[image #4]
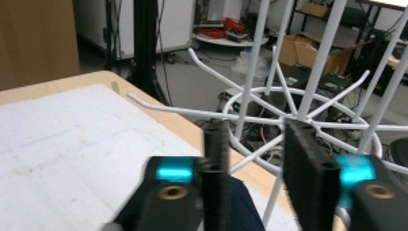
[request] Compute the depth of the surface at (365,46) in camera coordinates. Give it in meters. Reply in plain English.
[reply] From the lens, the surface at (365,46) is about 2.43 meters away.
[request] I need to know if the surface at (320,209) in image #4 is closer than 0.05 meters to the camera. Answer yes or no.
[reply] no
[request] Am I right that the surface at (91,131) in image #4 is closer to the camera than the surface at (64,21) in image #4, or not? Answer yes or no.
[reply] yes
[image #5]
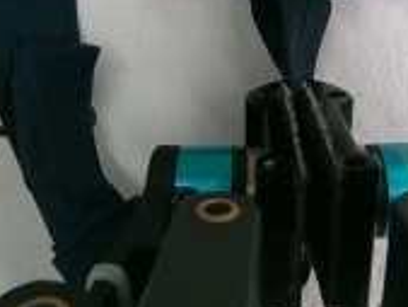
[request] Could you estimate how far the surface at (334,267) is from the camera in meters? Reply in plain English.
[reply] The camera's distance to the surface at (334,267) comes out to 0.08 meters.
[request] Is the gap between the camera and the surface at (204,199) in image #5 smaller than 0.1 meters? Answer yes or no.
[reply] yes
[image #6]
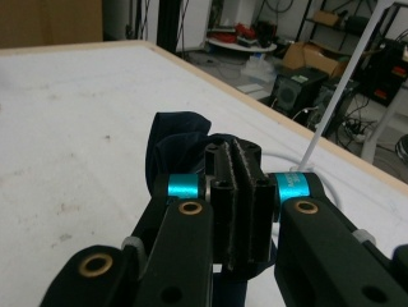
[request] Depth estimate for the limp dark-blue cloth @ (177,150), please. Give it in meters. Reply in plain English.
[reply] In this image, the depth of the limp dark-blue cloth @ (177,150) is roughly 0.15 meters.
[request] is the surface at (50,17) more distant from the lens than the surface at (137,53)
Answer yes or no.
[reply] yes
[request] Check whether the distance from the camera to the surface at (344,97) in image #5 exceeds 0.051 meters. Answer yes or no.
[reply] yes
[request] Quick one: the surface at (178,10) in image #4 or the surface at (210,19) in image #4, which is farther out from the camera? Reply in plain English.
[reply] Out of the surface at (210,19) in image #4 and the surface at (178,10) in image #4, the one further from the camera is the surface at (210,19) in image #4.
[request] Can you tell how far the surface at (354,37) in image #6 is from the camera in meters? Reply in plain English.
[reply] The distance between the lens and the surface at (354,37) in image #6 is 2.74 meters.
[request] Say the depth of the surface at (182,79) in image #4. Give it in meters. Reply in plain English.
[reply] The surface at (182,79) in image #4 is at a depth of 2.44 meters.
